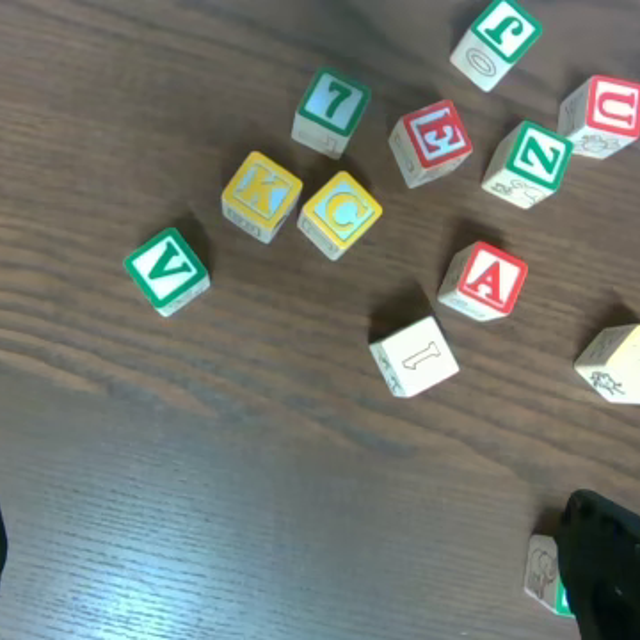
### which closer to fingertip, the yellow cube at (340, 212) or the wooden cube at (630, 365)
yellow cube

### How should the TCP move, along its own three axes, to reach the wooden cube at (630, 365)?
right: 0.176 m; down: 0.073 m; forward: 0.176 m

